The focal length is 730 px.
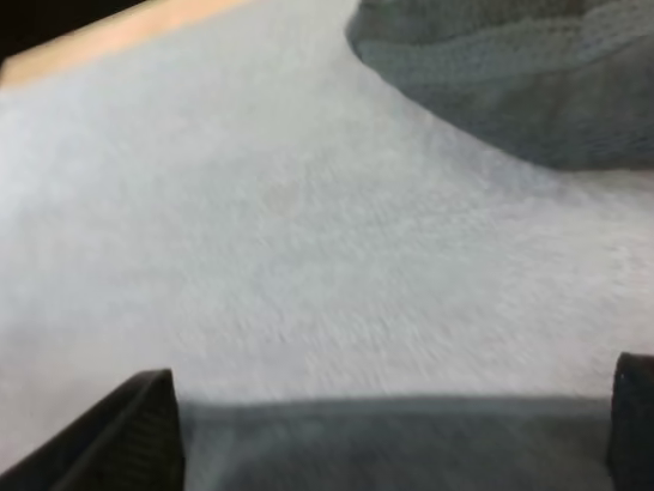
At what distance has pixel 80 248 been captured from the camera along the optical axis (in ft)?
1.746

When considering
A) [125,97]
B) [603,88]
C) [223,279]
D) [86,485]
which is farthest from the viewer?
[125,97]

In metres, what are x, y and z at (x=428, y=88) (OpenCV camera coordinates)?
(0.049, -0.076, 0.350)

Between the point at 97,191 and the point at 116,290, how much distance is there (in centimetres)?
10.1

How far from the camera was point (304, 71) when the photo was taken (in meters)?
0.437

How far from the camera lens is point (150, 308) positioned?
0.448 metres

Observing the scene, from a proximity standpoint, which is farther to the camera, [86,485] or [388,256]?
[388,256]

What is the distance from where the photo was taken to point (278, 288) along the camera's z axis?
1.231 feet

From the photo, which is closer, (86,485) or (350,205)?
(86,485)

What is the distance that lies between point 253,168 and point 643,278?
0.235m

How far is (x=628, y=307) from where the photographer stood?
10.38 inches

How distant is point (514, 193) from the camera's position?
0.313m

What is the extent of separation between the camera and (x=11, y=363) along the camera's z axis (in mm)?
518

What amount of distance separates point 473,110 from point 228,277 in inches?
6.43

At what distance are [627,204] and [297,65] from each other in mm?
230

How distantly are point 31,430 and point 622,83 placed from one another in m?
0.399

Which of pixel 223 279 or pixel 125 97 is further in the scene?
pixel 125 97

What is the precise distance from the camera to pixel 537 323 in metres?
0.282

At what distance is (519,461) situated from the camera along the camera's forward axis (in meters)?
0.265

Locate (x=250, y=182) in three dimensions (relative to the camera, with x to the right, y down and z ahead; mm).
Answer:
(-44, -36, 425)

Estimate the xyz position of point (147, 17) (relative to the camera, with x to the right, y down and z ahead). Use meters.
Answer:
(-0.144, -0.184, 0.600)

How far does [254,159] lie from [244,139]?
2.1 cm

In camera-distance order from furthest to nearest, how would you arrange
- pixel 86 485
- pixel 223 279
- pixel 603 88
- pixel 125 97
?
1. pixel 125 97
2. pixel 223 279
3. pixel 603 88
4. pixel 86 485
